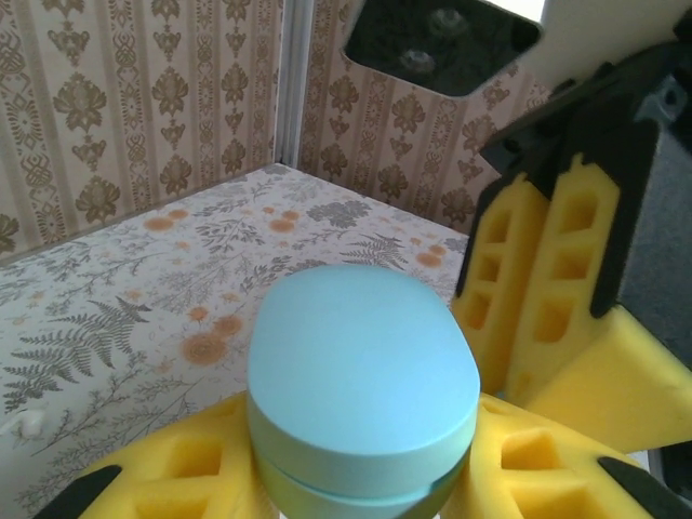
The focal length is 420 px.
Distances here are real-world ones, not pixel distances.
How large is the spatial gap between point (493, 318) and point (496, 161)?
0.063 m

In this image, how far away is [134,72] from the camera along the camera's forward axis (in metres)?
0.583

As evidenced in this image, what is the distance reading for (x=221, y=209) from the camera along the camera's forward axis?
0.689 m

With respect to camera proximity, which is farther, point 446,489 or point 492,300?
point 492,300

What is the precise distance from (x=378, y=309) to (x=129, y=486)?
0.156 ft

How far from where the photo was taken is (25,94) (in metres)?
0.480

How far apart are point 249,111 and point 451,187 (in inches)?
16.45

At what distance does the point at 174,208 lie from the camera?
0.668m

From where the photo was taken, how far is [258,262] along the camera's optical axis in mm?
582

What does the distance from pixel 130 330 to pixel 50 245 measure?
21.9 cm

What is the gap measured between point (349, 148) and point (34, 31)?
1.776 feet

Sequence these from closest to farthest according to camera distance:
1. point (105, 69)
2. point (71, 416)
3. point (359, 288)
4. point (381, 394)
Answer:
point (381, 394)
point (359, 288)
point (71, 416)
point (105, 69)

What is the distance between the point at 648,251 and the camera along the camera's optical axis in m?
0.074

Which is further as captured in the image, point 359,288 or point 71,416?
point 71,416

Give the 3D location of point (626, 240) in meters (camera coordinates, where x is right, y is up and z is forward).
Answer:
(0.049, 0.004, 0.074)

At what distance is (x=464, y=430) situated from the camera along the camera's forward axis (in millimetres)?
61

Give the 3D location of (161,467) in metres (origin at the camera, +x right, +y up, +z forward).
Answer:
(-0.029, -0.032, 0.064)

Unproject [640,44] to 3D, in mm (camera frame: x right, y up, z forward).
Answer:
(68, 50, 97)

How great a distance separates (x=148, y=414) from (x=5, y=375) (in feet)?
0.445

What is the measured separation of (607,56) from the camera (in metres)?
0.105

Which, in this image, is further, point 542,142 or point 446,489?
point 542,142

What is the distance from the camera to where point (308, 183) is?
831mm

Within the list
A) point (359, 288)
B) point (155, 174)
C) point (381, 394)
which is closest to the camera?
point (381, 394)
